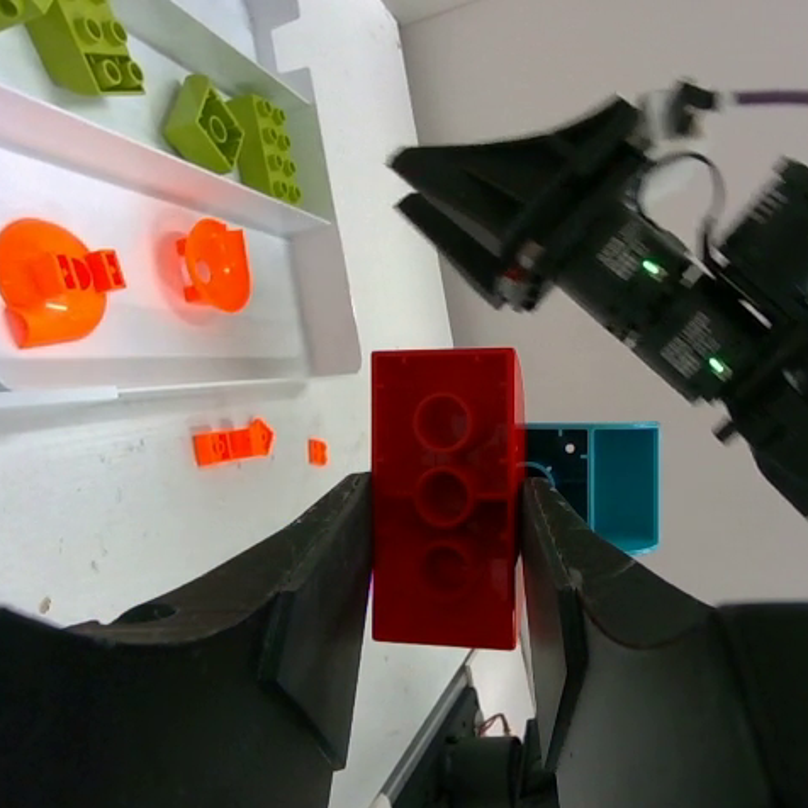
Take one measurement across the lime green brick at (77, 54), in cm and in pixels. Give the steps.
Physical size ≈ 3.7 cm
Opposite edges: (46, 67), (127, 35)
Size in the image = √((127 - 46)² + (67 - 35)²) = 87 px
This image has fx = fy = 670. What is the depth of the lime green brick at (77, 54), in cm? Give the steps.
Depth = focal length × physical size / size in the image = 670 × 3.7 / 87 = 28.5 cm
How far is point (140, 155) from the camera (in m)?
0.281
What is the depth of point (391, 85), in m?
0.701
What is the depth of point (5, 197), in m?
0.242
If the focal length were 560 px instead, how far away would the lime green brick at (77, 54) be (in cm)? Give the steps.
Depth = focal length × physical size / size in the image = 560 × 3.7 / 87 = 23.8 cm
